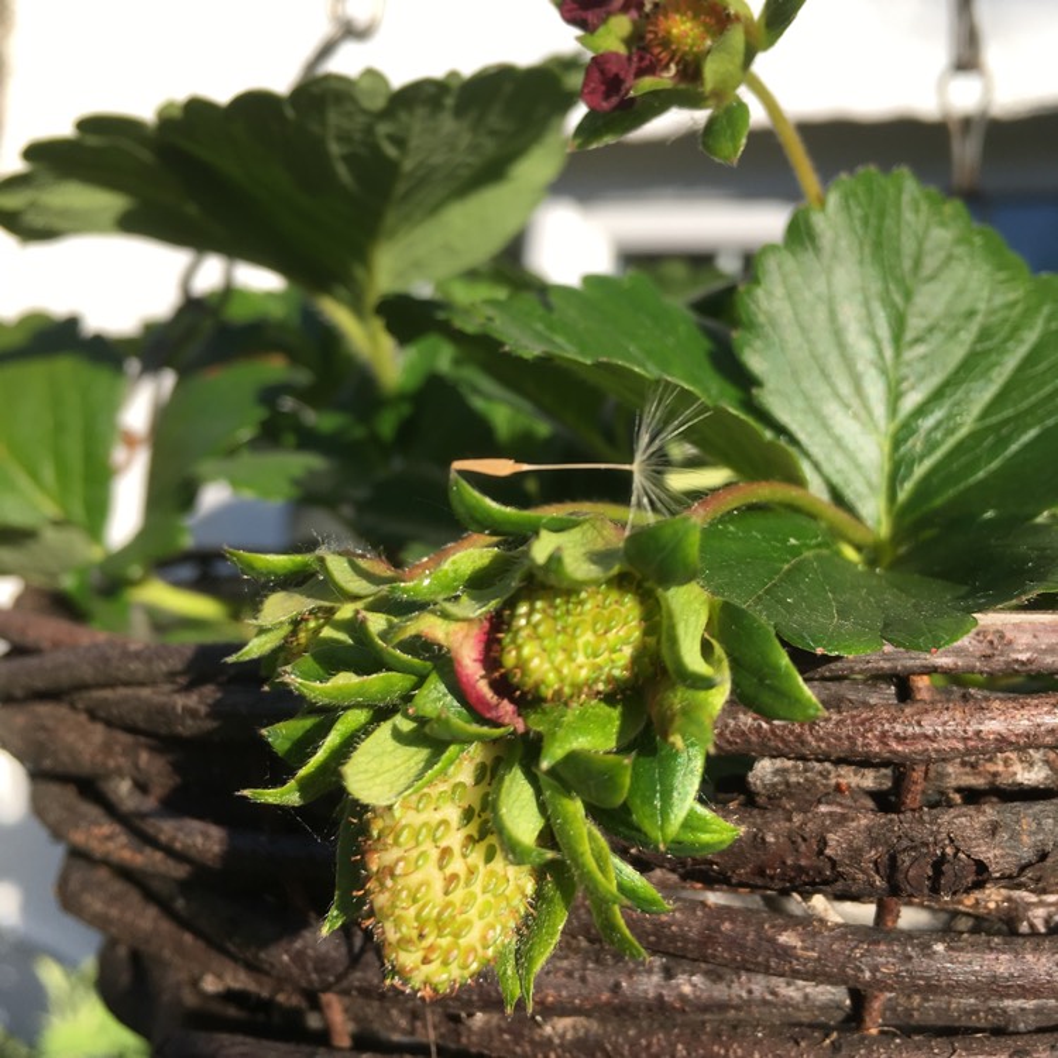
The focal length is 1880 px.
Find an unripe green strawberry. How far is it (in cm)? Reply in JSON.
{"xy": [443, 878], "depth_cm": 17.2}
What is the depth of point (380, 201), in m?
0.286
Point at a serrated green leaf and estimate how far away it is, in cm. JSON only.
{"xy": [639, 359], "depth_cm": 23.3}
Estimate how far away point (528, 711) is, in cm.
16.9
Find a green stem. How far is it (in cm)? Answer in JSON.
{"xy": [783, 500], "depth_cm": 20.2}
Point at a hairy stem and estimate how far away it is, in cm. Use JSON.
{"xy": [789, 141], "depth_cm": 24.4}
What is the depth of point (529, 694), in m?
0.168
